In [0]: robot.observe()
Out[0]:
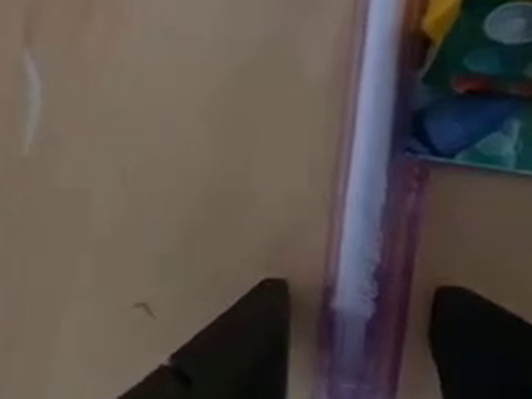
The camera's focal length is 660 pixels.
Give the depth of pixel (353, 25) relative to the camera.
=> Approx. 4.2 in.
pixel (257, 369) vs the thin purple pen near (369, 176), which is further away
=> The thin purple pen near (369, 176).
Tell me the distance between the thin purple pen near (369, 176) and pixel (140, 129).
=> Approx. 1.5 in.
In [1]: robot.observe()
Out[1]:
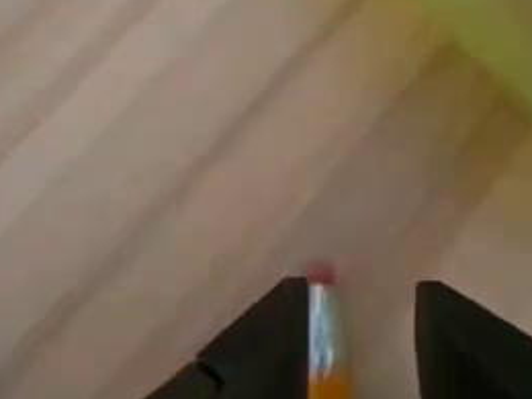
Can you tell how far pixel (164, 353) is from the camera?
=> Approx. 5.2 in.
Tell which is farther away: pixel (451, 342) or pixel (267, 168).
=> Pixel (267, 168).
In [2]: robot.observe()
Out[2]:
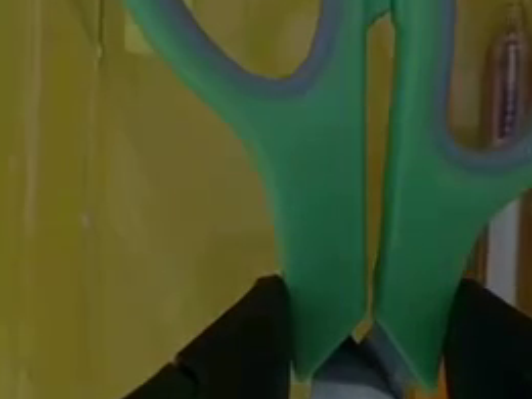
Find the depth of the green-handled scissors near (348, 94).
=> Approx. 3.7 in.
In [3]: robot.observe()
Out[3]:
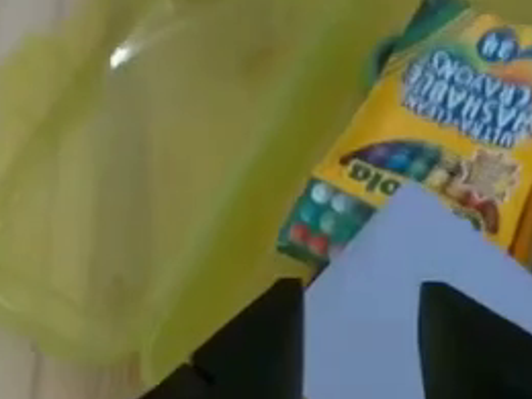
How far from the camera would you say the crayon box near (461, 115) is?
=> Approx. 9.6 in.
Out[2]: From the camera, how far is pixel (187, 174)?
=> Approx. 5.7 in.
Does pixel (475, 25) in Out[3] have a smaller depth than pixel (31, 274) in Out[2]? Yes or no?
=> No.
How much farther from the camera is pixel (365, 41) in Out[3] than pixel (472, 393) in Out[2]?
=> 8.6 in.
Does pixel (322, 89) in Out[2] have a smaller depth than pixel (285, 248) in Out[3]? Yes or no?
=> Yes.
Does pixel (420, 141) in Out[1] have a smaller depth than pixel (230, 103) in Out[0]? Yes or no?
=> No.
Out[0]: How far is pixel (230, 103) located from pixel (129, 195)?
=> Approx. 0.9 in.
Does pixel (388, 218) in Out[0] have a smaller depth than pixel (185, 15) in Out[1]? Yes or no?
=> Yes.
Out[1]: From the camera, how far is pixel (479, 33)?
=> Approx. 6.0 in.
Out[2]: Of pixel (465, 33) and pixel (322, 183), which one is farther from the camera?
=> Pixel (465, 33).
